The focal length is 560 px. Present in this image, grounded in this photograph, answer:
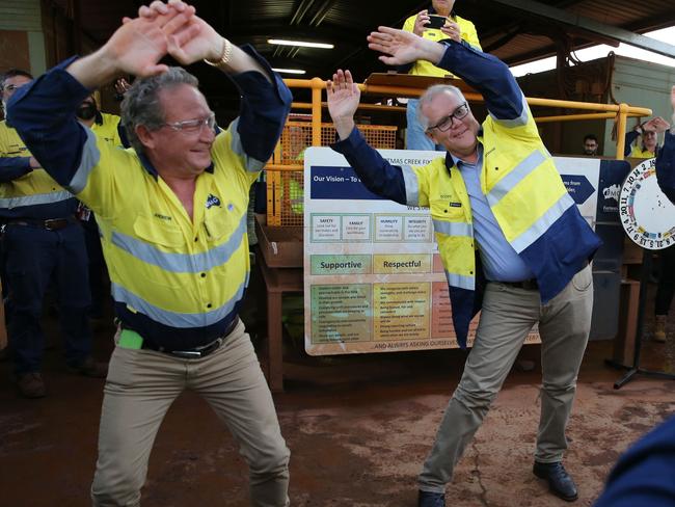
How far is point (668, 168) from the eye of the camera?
270 centimetres

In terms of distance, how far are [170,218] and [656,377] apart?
4224 millimetres

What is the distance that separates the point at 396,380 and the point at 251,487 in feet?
7.90

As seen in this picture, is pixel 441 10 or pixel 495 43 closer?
pixel 441 10

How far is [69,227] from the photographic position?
4.14 meters

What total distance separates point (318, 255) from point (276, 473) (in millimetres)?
1952

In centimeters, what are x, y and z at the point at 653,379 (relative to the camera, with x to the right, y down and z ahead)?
(255, 102, 450)

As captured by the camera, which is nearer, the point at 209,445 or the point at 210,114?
the point at 210,114

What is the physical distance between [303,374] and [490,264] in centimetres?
234

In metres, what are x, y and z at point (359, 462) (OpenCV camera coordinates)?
(0.13, 1.20, 3.19)

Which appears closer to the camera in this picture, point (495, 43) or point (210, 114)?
point (210, 114)

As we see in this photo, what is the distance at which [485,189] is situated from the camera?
100 inches

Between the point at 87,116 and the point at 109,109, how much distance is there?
252 inches

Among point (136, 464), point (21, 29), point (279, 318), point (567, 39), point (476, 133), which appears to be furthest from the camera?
point (567, 39)

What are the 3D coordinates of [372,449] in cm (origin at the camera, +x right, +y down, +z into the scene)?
(21, 117, 335)

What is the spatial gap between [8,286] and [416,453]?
3.25m

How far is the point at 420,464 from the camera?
3.18 m

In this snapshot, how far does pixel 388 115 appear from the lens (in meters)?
10.7

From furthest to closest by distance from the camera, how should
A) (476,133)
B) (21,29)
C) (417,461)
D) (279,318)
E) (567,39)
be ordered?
(567,39), (21,29), (279,318), (417,461), (476,133)

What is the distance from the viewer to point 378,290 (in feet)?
13.2

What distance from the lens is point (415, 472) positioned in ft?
10.2

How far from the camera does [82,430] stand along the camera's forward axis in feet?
11.6

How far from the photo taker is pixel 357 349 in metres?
4.05
